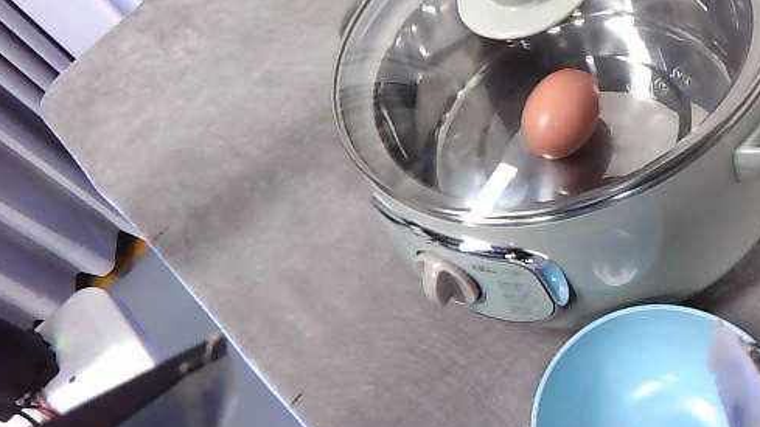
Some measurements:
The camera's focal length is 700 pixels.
- Can you estimate how wide the knob at (448, 283) actually is?
- Around 3.2 centimeters.
- Could you tell me the width of the brown egg?
- Around 4.4 centimeters.
- what depth is the knob at (448, 283) at
- Around 36.8 centimeters.
